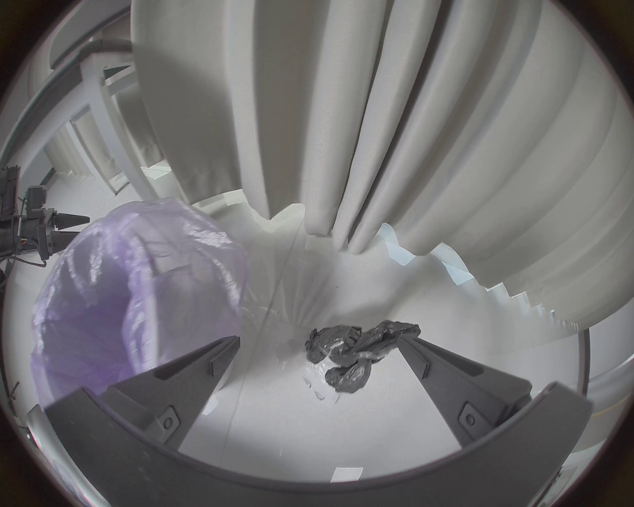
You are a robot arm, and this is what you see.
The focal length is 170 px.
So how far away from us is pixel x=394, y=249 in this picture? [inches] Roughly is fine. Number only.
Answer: 17
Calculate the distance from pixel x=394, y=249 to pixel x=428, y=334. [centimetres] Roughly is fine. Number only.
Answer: 23
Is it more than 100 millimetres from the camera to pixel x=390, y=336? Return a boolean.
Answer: True
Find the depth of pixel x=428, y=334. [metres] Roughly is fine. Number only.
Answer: 0.33
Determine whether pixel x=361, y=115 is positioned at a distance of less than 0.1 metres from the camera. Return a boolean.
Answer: False
